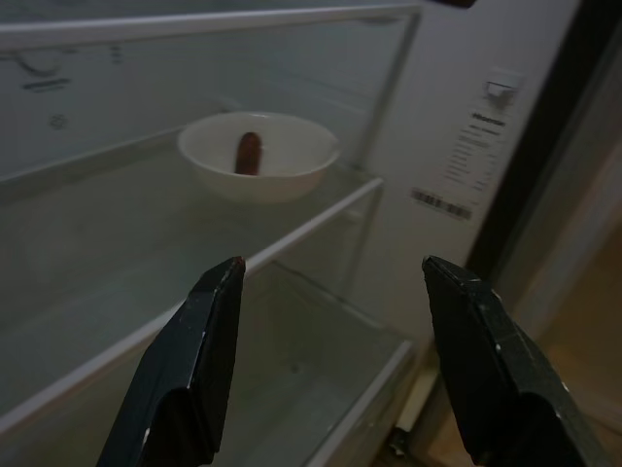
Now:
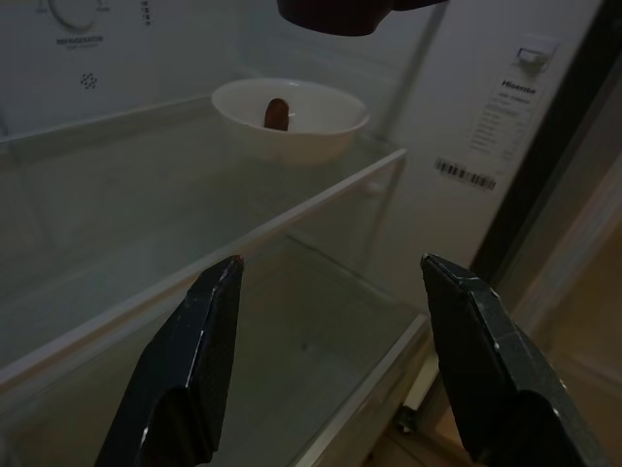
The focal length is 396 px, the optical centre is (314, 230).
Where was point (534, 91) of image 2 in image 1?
[503, 124]
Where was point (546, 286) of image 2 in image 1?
[526, 315]
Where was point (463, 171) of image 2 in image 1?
[439, 201]
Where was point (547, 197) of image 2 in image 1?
[523, 227]
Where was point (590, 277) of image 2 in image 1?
[570, 306]
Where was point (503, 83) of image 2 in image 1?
[474, 115]
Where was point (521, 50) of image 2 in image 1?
[489, 83]
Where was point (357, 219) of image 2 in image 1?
[338, 246]
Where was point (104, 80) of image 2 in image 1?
[74, 120]
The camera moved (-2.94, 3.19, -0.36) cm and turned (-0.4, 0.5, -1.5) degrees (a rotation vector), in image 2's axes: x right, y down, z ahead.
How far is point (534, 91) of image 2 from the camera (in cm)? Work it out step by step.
Match in image 1: (503, 124)
Lens distortion: small
Without the rotation = (503, 124) rotated by (0.4, -0.5, 1.5) degrees = (502, 126)
Shift in y = 126 − 91 = 35 px
Pixels from centre = 126 − 230 = -104 px
Depth = (focal length × move down − pixels from centre × move ahead) ÷ shift = (396 × 3.19 − (-104) × (-0.36)) ÷ 35 = (1263.24 − 37.44) ÷ 35 = 1225.8 ÷ 35 = 35.0 cm
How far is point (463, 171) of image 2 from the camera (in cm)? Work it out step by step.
Match in image 1: (439, 201)
Lens distortion: small
Without the rotation = (439, 201) rotated by (0.4, -0.5, 1.5) degrees = (436, 202)
Shift in y = 202 − 171 = 31 px
Pixels from centre = 202 − 230 = -28 px
Depth = (focal length × move down − pixels from centre × move ahead) ÷ shift = (396 × 3.19 − (-28) × (-0.36)) ÷ 31 = (1263.24 − 10.08) ÷ 31 = 1253.16 ÷ 31 = 40.4 cm
